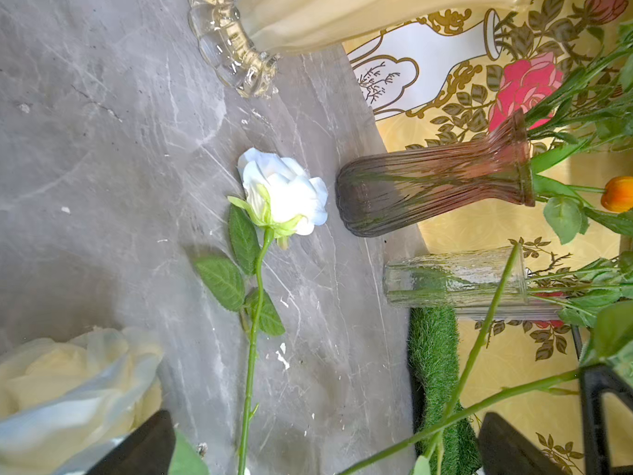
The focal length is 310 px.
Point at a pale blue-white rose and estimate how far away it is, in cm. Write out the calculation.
Pixel: (286, 196)
Edge pixels: (243, 186), (325, 208)
Size in pixels = sqrt((325 - 243)**2 + (208 - 186)**2) = 85 px
Physical size ~ 7.2 cm
Distance from the camera = focal length * physical size / size in pixels = 310 * 7.2 / 85 = 26.3 cm
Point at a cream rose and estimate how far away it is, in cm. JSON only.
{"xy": [35, 413], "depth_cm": 10.5}
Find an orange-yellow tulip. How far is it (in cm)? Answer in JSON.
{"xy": [629, 192], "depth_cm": 31.0}
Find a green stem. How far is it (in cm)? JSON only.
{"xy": [268, 234], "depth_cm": 26.9}
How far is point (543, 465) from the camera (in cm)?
7.1
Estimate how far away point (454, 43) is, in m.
0.481
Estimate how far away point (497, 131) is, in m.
0.324
